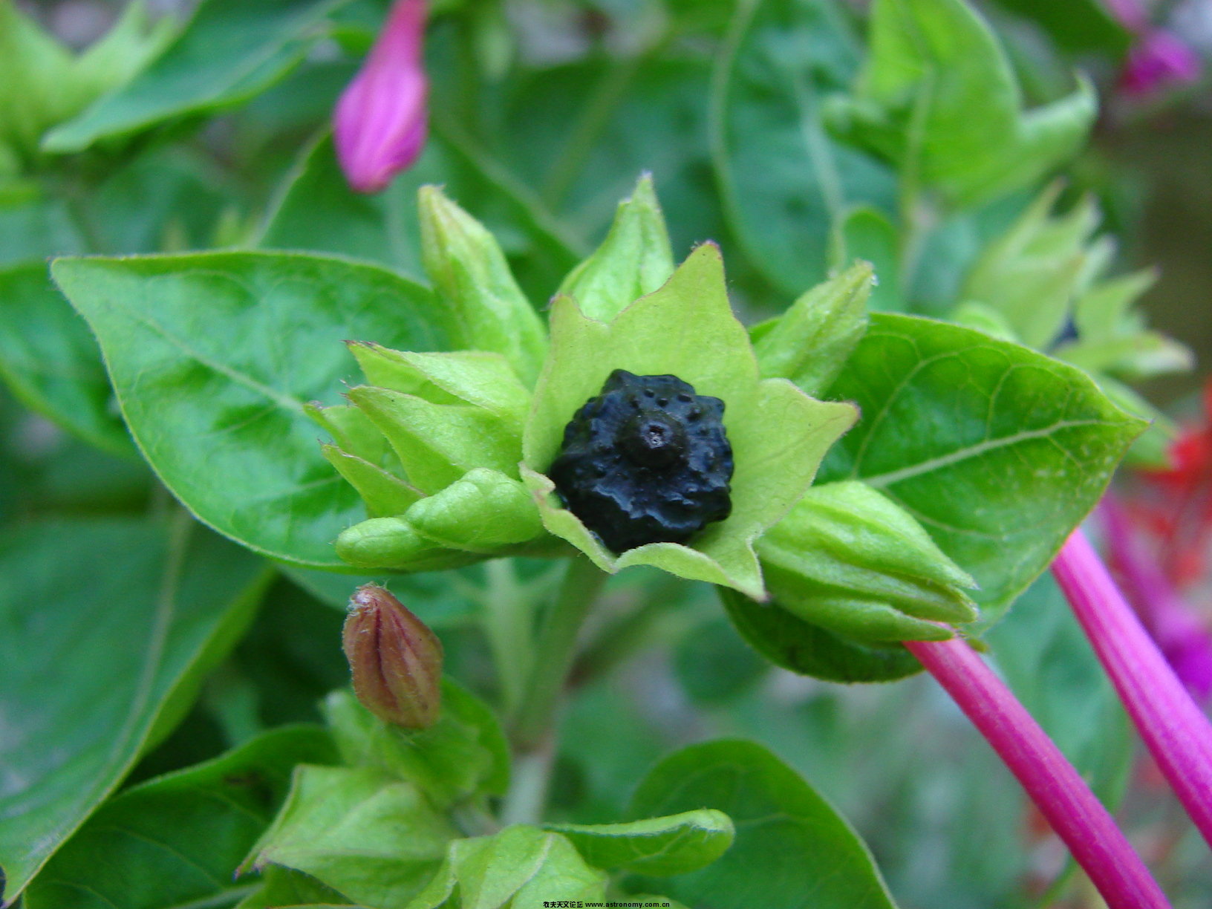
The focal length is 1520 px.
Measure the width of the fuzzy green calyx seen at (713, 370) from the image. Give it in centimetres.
1.3 centimetres

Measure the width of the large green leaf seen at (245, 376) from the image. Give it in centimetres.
1.4 centimetres

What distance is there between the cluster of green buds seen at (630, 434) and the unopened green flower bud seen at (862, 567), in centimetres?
1.1 centimetres

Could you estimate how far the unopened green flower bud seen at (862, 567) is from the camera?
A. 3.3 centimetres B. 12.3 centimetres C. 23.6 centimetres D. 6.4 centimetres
D. 6.4 centimetres

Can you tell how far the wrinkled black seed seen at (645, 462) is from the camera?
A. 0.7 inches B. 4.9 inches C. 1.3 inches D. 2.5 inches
D. 2.5 inches

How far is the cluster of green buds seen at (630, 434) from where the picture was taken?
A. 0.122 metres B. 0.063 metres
B. 0.063 metres

